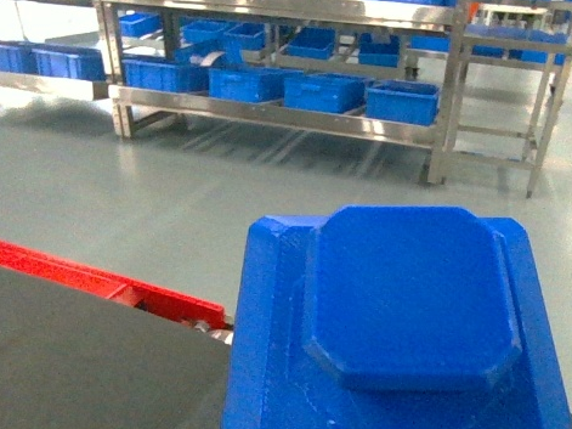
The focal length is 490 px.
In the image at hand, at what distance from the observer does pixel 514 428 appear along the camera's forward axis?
58 millimetres

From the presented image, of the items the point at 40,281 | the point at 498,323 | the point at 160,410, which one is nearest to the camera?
the point at 498,323

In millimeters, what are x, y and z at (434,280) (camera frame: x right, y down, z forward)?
(19, 9, 62)

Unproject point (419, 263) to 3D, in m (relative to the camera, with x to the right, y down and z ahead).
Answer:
(0.018, 0.006, 0.064)

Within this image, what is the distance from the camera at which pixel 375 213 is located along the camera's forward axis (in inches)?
2.89

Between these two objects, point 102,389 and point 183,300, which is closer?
point 102,389

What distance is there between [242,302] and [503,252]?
0.038m

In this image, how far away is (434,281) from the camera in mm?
62

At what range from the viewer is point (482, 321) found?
58 millimetres

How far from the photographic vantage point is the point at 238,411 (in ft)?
0.205

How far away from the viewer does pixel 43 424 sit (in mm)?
338

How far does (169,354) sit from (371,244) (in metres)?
0.373

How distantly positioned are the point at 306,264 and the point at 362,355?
0.014 m

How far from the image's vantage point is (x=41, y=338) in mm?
413

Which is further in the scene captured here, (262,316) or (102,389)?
(102,389)

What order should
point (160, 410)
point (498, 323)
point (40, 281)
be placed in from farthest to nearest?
1. point (40, 281)
2. point (160, 410)
3. point (498, 323)

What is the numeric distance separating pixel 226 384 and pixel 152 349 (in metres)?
0.365

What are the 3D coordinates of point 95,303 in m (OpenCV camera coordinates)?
(-0.171, 0.081, 0.456)

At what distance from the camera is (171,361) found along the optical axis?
397 millimetres

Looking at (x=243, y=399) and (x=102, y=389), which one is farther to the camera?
(x=102, y=389)

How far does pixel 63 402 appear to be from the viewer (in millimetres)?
355
